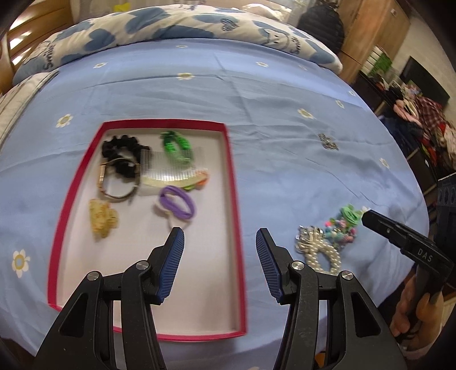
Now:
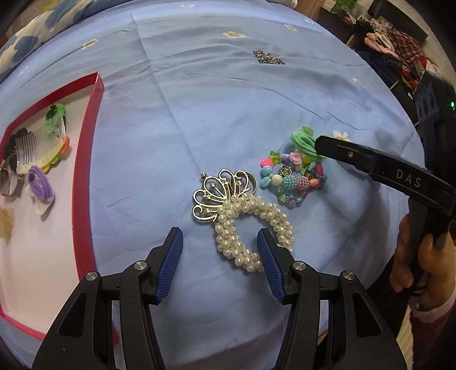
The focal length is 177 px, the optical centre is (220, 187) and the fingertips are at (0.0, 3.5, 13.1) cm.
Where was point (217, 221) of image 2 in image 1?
[307, 253]
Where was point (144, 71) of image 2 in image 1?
[252, 135]
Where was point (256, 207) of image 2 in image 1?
[325, 248]
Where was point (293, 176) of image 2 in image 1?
[341, 233]
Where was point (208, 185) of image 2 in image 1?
[302, 232]
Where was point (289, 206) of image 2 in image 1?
[337, 250]
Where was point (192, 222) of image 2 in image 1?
[294, 251]
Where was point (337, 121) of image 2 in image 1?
[365, 199]
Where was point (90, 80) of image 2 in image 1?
[214, 127]
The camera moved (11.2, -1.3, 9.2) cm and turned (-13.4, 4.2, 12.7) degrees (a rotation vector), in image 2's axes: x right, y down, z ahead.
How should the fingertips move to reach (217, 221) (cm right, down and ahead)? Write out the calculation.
Match in image 1: (307, 253)
Lens distortion: too large to triangulate
Estimated depth: about 12.6 cm
Right of the camera = (x - centre x) * depth / focal length = (217 - 220) * 12.6 / 177 = -0.2 cm
Down from the camera = (y - centre y) * depth / focal length = (221 - 187) * 12.6 / 177 = 2.4 cm
Offset = (right, down, depth) - fingertips = (-0.2, 2.4, 12.6) - (0.0, 3.5, 13.1) = (-0.2, -1.1, -0.5) cm
Would closing now pinch that exact spot? maybe
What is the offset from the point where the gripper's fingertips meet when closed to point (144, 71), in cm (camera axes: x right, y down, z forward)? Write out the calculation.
Match in image 1: (252, 135)
Lens distortion: too large to triangulate
Estimated depth: about 18.6 cm
Right of the camera: about -10.3 cm
Down from the camera: about -15.9 cm
Offset = (right, down, depth) - fingertips = (-10.3, -15.9, 18.6) - (0.0, 3.5, 13.1) = (-10.3, -19.4, 5.5) cm
Would closing now pinch that exact spot? no
